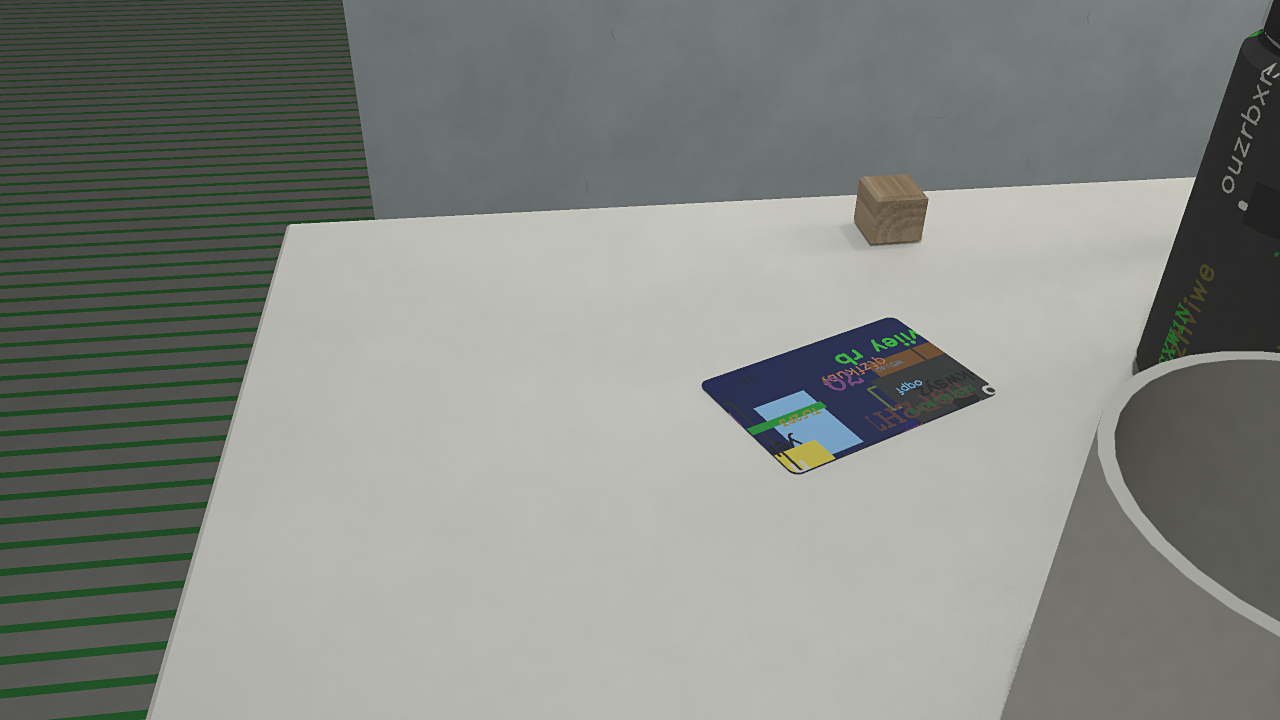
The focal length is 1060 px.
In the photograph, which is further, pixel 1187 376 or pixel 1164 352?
pixel 1164 352

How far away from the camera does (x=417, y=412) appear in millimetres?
344

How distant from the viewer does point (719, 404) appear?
1.146 ft

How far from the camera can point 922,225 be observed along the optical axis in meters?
0.44

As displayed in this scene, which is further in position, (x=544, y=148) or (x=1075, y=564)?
(x=544, y=148)

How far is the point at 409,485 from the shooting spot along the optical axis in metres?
0.32

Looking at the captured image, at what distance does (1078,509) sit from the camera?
20.1 centimetres

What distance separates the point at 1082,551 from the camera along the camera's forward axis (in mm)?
196

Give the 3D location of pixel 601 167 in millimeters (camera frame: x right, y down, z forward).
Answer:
(-31, -153, 841)

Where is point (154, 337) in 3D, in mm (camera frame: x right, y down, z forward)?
(-784, -36, 1710)

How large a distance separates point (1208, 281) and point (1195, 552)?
105mm

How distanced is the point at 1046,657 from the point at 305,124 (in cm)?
244.4

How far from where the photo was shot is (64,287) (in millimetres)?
1833

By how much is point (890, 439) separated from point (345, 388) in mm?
180

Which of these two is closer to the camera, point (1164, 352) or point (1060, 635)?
point (1060, 635)

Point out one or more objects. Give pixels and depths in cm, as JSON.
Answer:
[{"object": "card", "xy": [845, 393], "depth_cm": 35.4}]

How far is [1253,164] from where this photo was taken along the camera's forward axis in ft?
0.97

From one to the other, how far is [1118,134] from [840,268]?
1.917ft
